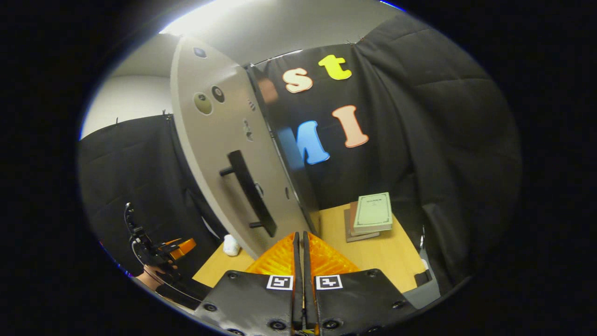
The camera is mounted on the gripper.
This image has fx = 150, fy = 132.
Estimate the camera's range to the point at (291, 87). Report lengths in cm. Just the number.
=> 85.1
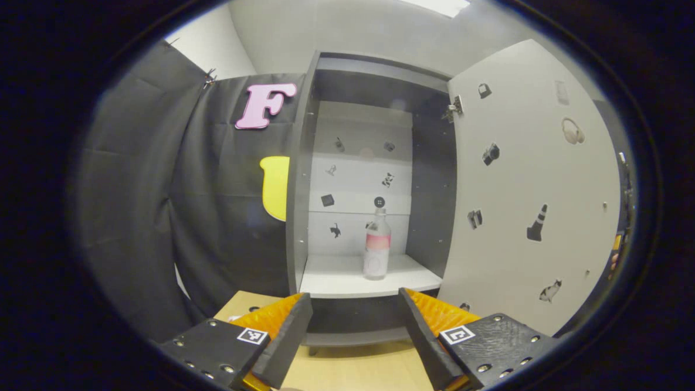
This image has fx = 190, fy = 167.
Estimate the camera's range to the cabinet shelf at (343, 275). Report lengths in cm. Just the number.
=> 46.4
